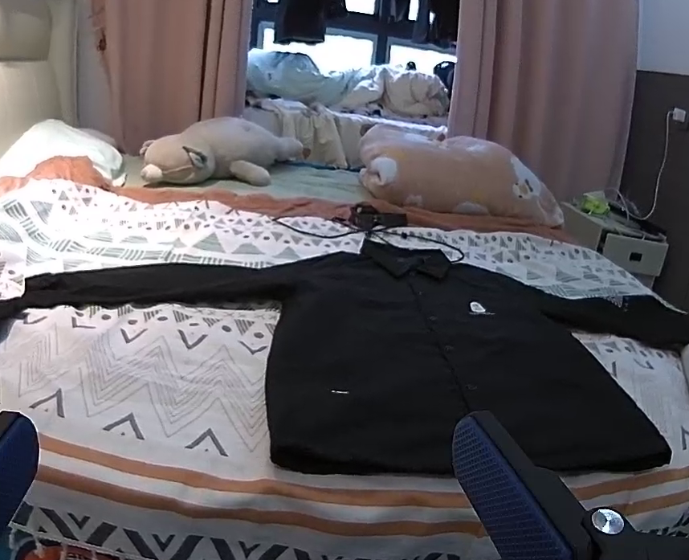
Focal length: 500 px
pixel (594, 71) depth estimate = 1.944 m
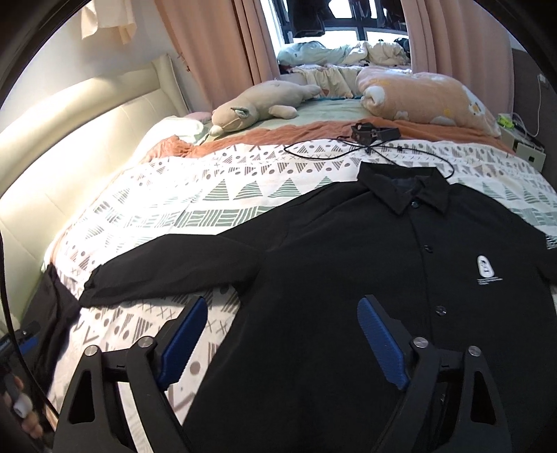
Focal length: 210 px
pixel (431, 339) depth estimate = 0.165 m
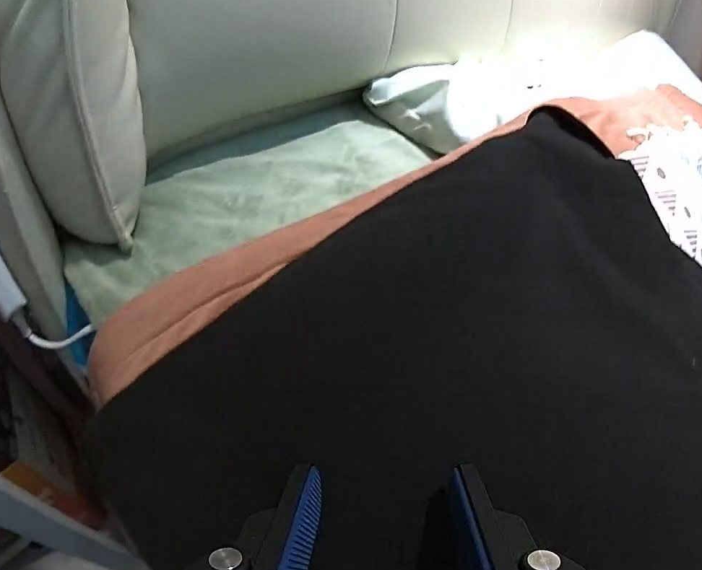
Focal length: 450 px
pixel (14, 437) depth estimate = 0.371 m
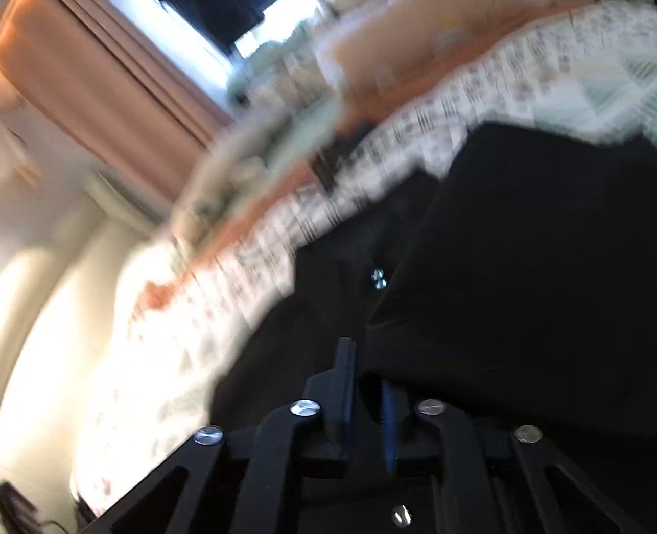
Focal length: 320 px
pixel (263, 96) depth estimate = 1.232 m
